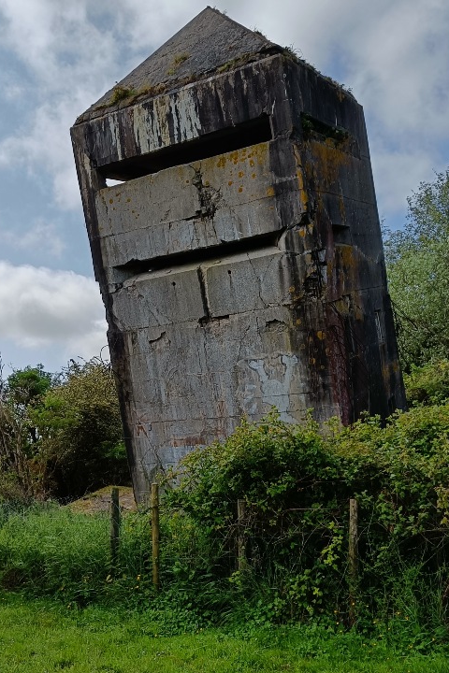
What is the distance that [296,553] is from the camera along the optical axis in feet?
19.0

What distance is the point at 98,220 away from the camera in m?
9.00

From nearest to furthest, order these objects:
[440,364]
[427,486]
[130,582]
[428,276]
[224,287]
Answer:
[427,486] → [130,582] → [224,287] → [440,364] → [428,276]

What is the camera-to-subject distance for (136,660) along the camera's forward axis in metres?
5.37

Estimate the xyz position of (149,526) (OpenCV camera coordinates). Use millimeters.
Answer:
(-710, 1794, 6670)

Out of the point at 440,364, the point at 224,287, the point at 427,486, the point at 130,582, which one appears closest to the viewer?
the point at 427,486

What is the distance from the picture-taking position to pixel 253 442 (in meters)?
5.94

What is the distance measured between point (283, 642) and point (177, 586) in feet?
3.90

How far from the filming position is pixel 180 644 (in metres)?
5.57

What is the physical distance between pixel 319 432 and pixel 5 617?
3.44m

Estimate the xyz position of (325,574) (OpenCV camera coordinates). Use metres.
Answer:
(0.82, 1.91, 5.65)

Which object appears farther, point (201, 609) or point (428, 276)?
point (428, 276)

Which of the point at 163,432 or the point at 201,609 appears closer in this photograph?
the point at 201,609

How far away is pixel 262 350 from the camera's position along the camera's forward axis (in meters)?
7.81

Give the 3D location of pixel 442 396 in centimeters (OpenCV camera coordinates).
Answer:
(384, 106, 1217)

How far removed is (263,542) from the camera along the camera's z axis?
597cm

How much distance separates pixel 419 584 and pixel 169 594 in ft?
7.13

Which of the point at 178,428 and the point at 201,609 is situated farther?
the point at 178,428

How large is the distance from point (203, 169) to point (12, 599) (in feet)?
16.5

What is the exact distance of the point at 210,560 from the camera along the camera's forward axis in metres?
6.11

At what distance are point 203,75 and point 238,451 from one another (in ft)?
15.3

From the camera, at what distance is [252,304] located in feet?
25.8

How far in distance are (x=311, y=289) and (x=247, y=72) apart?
2.63 metres
